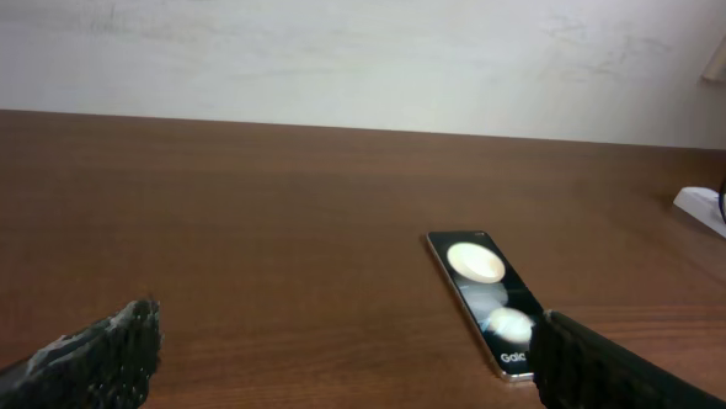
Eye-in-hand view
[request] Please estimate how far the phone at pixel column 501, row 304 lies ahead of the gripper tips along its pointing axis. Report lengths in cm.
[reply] 19.5
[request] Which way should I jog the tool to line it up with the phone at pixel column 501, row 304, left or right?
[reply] right
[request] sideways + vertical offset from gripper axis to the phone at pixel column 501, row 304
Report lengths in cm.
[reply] 12.9 to the right; 17.0 down
